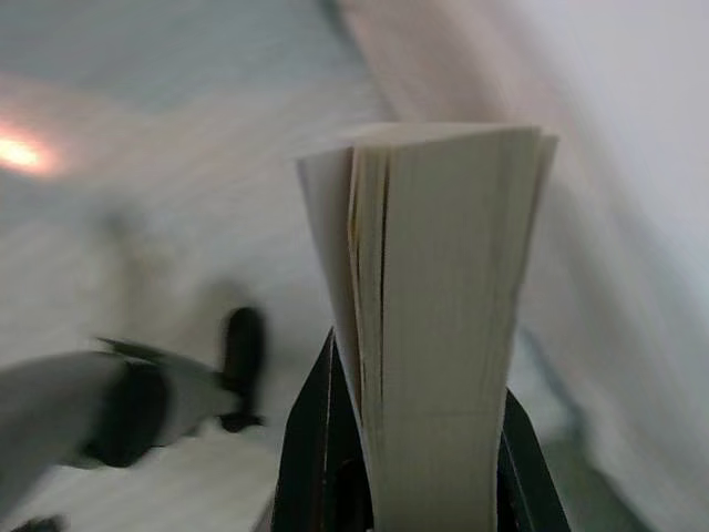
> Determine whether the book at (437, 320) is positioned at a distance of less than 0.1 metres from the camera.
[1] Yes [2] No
1
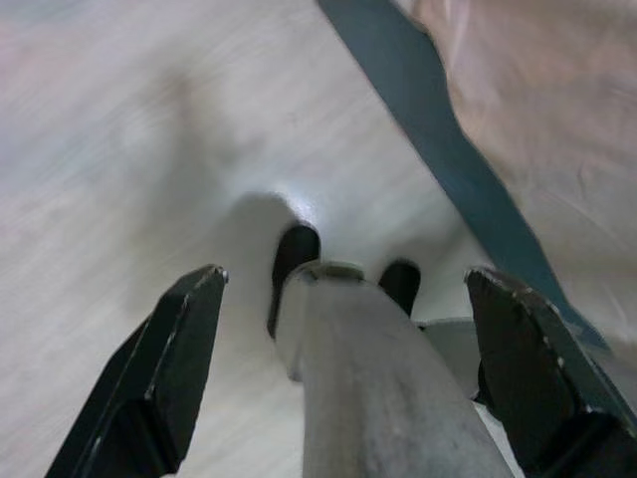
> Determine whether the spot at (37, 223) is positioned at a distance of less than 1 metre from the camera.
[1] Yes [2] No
1
